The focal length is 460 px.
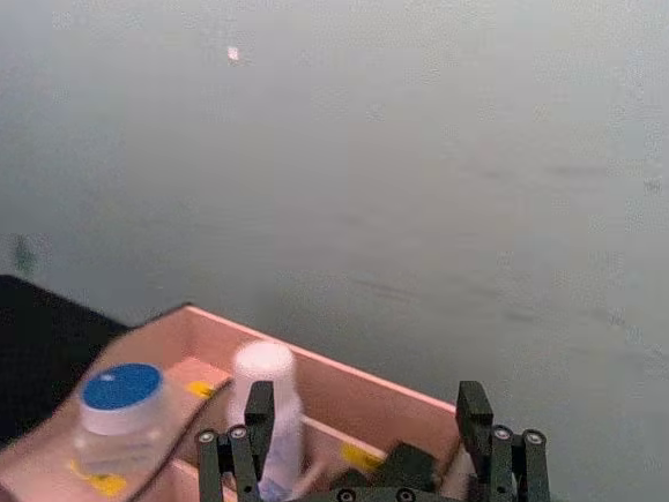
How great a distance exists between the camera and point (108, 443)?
31.5 cm

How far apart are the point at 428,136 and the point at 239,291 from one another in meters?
0.282

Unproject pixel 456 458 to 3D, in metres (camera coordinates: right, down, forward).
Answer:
(0.071, 0.121, 0.262)

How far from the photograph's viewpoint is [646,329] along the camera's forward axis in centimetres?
32.0

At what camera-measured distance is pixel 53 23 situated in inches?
21.47

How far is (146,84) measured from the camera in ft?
1.638

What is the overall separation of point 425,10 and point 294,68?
0.409ft

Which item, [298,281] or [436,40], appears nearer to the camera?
[436,40]

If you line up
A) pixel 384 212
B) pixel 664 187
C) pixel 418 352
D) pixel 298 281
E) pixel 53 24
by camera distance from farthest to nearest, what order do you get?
pixel 53 24 > pixel 298 281 > pixel 418 352 > pixel 384 212 > pixel 664 187

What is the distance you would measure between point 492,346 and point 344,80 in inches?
10.17

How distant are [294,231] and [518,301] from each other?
21.9 centimetres

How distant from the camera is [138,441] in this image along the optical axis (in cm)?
32.0

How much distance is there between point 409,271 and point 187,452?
225 mm

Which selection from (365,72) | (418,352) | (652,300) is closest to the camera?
(652,300)

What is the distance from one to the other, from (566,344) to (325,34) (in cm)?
31.8

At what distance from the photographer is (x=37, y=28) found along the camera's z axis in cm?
56.3

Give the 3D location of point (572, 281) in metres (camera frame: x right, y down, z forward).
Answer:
(0.179, 0.023, 0.336)

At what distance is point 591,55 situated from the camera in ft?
0.945

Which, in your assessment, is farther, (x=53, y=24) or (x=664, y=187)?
(x=53, y=24)

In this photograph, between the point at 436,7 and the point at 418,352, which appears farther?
the point at 418,352

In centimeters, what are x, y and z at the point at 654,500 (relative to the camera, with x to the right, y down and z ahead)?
(25.5, 19.9, 35.4)

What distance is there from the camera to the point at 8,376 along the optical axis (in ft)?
1.764

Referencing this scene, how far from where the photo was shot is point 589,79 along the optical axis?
0.292 meters
